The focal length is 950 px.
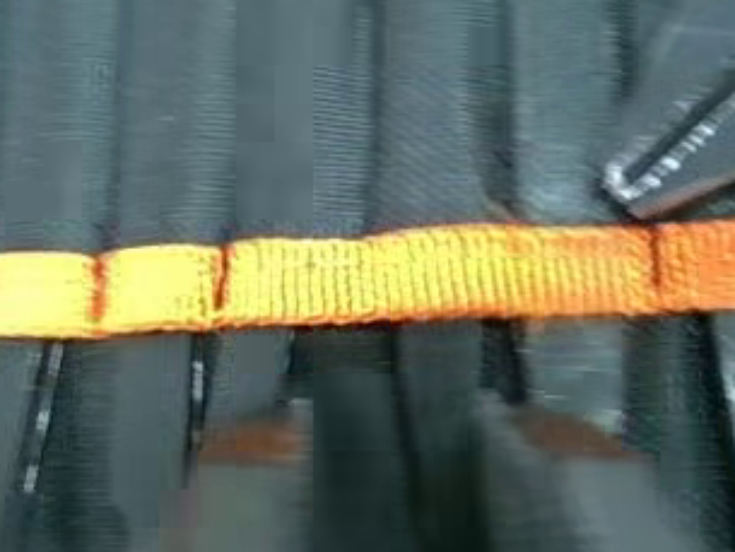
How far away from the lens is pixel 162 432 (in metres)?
0.106

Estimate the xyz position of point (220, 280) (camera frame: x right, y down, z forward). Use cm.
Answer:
(-1.7, 0.1, 10.9)

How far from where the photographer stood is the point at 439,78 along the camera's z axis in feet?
0.367

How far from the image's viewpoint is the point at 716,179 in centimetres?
10.0

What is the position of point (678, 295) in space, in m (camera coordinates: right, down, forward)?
(0.033, 0.002, 0.104)

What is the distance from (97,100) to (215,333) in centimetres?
3.4

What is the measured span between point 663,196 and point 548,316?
17 mm

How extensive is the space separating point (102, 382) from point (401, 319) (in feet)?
0.117

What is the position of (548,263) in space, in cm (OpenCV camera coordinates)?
(1.9, -0.1, 10.4)

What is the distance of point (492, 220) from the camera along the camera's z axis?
10.6cm

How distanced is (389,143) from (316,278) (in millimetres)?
18

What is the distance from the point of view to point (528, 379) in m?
0.099

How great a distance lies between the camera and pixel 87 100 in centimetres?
11.7

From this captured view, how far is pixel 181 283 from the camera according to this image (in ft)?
0.356

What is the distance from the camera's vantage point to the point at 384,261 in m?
0.106

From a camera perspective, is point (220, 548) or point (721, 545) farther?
point (721, 545)

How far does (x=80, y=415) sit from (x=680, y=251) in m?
0.070

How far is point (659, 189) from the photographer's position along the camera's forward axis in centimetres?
10.2

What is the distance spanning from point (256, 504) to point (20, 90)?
72 mm

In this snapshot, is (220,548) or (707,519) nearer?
(220,548)

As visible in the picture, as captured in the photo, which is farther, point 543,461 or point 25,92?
point 25,92
